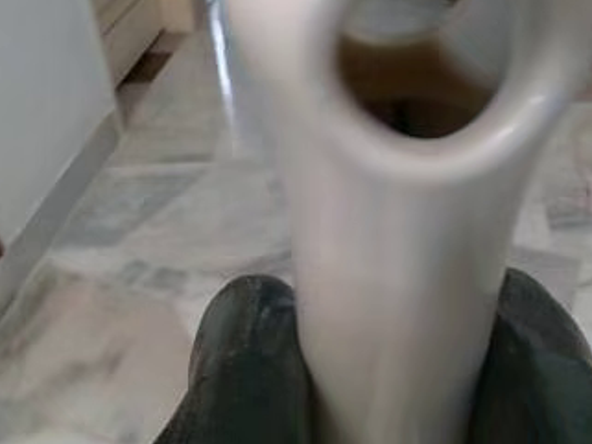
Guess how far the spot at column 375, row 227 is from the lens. 64 mm.
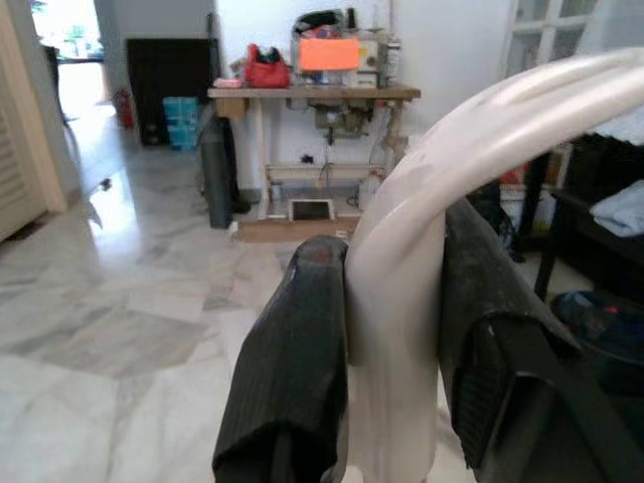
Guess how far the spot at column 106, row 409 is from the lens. 1079 mm.
